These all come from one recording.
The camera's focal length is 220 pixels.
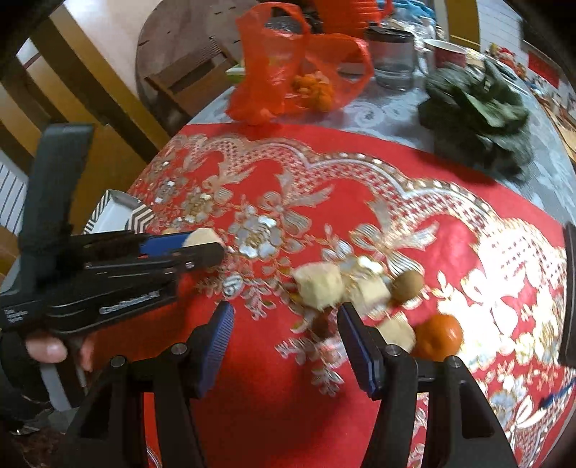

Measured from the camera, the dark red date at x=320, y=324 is 160 mm away.
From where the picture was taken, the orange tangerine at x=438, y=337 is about 102 mm away.
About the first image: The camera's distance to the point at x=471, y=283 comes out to 129 mm.
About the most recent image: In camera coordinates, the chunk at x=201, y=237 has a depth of 180 mm.
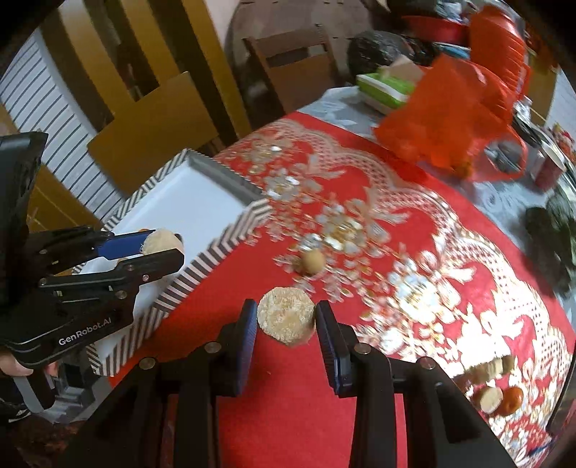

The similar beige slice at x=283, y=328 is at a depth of 113 mm.
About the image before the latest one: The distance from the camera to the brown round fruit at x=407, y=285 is 132 mm.
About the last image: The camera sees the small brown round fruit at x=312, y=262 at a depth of 213 mm.
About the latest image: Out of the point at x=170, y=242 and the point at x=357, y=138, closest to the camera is the point at x=170, y=242.
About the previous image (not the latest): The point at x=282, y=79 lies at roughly 187 mm from the camera.
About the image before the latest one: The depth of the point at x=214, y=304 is 197 mm.
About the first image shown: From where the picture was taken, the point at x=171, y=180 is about 326 mm away.
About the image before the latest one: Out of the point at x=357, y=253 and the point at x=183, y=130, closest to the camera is the point at x=357, y=253.
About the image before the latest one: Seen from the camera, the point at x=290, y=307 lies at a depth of 173 mm.
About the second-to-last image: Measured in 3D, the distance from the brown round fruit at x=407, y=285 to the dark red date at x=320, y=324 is 70 mm.
